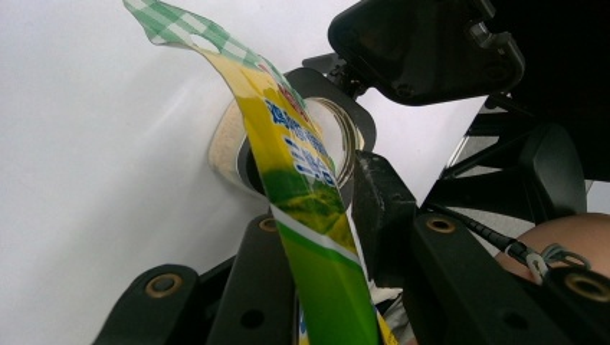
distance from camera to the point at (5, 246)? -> 17.2 cm.
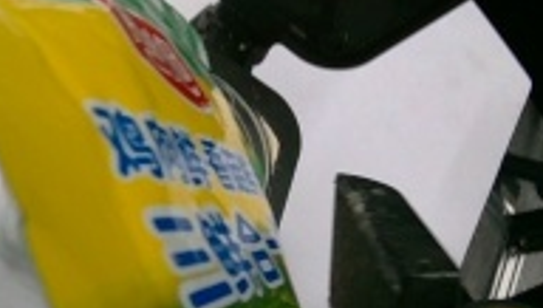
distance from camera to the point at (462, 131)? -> 40.8 cm.
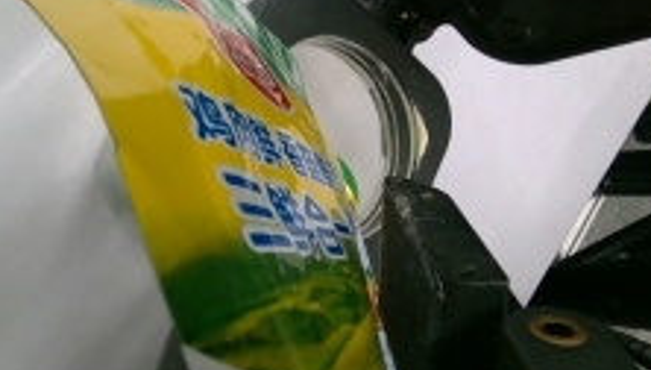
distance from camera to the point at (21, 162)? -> 20.2 cm.
